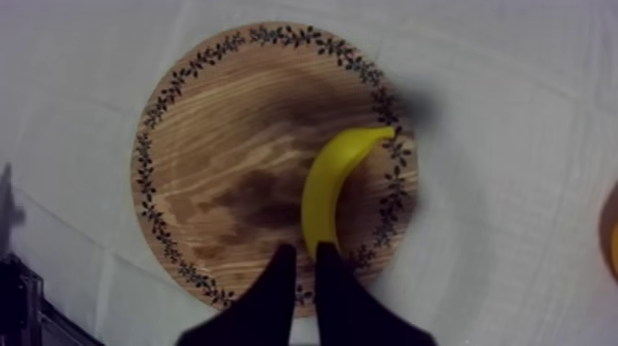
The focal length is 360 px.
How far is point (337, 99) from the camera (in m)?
0.339
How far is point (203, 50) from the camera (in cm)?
35.7
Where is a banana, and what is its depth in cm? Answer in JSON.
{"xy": [344, 152], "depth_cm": 30.9}
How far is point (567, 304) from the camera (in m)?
0.305
